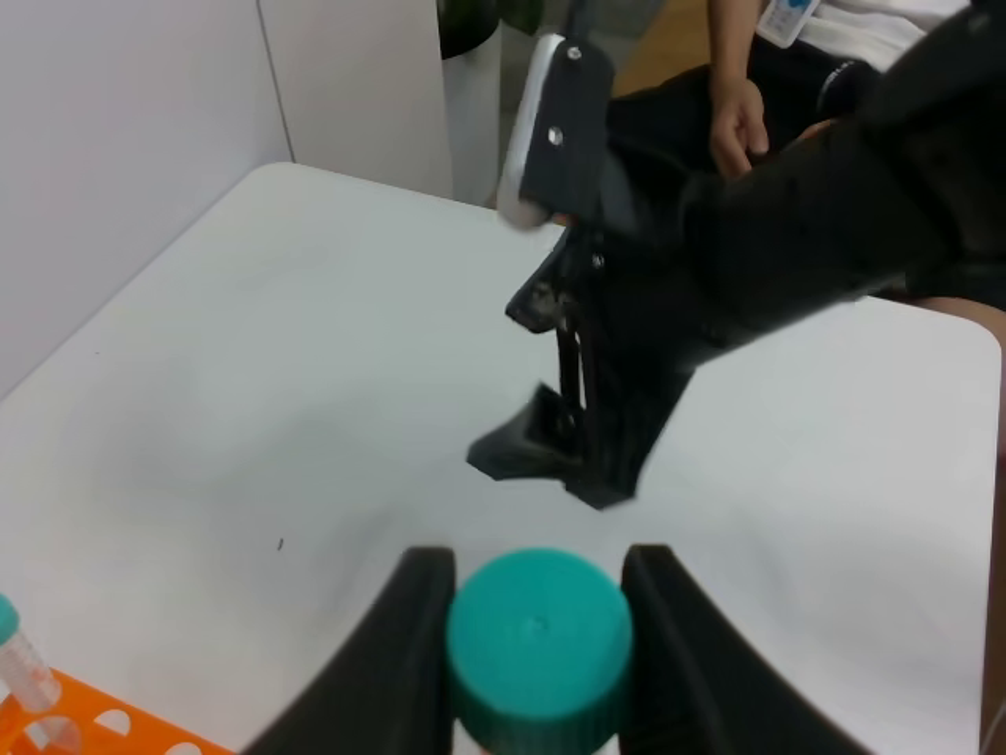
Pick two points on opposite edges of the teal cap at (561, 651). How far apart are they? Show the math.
Actual size: about 1.9 cm
Endpoints: (447, 651), (632, 651)
Size in the image = 632 - 447 = 185 px
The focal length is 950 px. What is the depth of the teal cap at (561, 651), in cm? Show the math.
Distance from the camera = focal length * actual size / size in the image = 950 * 1.9 / 185 = 9.8 cm
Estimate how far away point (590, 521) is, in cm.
52.9
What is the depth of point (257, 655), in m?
0.470
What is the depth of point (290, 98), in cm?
79.3
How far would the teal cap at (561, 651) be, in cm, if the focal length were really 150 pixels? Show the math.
Distance from the camera = focal length * actual size / size in the image = 150 * 1.9 / 185 = 1.5 cm
